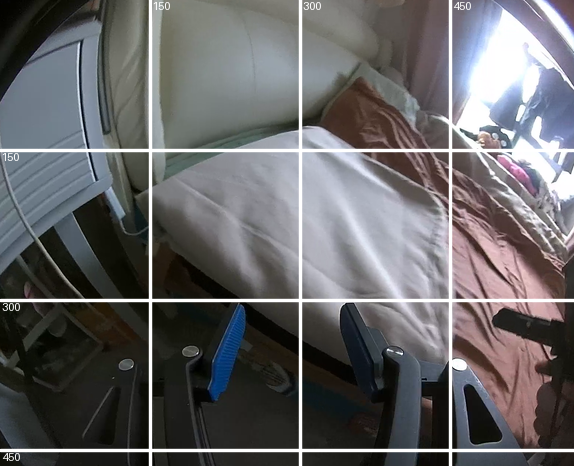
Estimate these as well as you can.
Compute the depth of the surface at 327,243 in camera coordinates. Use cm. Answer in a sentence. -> From the look of it, the surface at 327,243 is 18.5 cm from the camera.
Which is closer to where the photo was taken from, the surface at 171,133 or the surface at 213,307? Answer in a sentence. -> Between the surface at 171,133 and the surface at 213,307, the one more in the foreground is the surface at 213,307.
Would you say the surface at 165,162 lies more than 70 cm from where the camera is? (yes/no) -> no
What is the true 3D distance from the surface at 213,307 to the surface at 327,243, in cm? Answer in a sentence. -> From the surface at 213,307 to the surface at 327,243 it is 17.2 cm.
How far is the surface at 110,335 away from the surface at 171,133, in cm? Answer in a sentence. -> The segment joining the surface at 110,335 and the surface at 171,133 has a length of 54.6 cm.
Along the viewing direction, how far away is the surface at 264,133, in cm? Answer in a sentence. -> The estimated depth of the surface at 264,133 from the camera is 61.8 cm.
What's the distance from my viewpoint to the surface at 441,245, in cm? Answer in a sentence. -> The surface at 441,245 lies at roughly 23.3 cm from the camera.
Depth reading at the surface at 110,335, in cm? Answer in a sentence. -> The z-distance from the camera to the surface at 110,335 is 43.9 cm.
